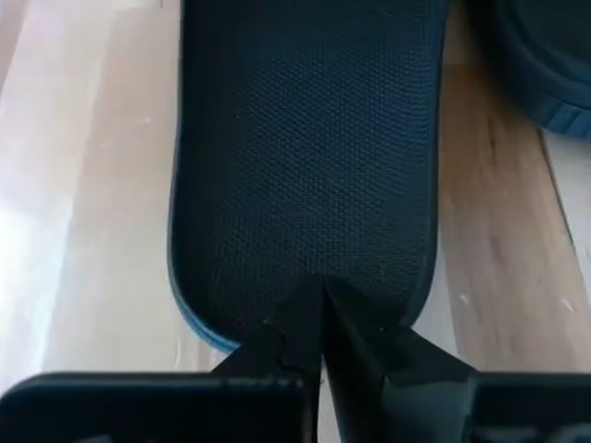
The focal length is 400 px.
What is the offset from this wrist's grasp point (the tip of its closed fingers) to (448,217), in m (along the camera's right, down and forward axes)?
(0.045, -0.022, 0.031)

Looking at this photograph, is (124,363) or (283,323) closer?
(283,323)

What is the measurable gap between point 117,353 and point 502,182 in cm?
14.6

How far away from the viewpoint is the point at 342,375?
81mm

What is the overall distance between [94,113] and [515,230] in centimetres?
16.9

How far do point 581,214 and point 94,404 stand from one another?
0.522 feet

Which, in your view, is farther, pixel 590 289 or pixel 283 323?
pixel 590 289

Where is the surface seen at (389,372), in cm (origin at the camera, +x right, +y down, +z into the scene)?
(1.4, 2.2, 5.9)

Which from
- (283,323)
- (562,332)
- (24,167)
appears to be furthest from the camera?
(24,167)

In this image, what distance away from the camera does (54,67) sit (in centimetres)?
17.5

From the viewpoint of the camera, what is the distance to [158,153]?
0.512ft

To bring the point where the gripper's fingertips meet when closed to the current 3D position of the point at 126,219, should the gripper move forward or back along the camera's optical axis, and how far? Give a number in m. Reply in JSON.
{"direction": "forward", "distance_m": 0.037}

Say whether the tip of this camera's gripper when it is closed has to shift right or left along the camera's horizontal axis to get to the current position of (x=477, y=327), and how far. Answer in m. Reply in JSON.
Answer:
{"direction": "right", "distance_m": 0.049}

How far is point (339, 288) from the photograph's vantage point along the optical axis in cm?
9.4

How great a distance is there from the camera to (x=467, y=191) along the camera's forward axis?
0.144 metres

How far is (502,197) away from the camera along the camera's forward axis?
0.143m

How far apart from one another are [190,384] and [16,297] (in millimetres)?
138

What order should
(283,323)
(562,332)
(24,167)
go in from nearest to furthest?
1. (283,323)
2. (562,332)
3. (24,167)

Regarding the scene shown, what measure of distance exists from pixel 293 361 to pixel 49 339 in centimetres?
11.1

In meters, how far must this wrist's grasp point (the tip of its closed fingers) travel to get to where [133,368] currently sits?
0.070

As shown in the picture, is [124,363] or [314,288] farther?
[124,363]

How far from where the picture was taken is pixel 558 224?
0.138 metres

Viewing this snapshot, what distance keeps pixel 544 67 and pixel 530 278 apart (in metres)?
0.070

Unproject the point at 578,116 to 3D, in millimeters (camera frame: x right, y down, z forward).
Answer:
(94, -35, 133)

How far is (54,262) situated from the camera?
0.465 feet

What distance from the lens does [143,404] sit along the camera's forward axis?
0.034 meters

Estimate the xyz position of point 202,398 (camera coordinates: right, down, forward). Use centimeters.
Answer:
(-0.8, 1.5, 3.4)
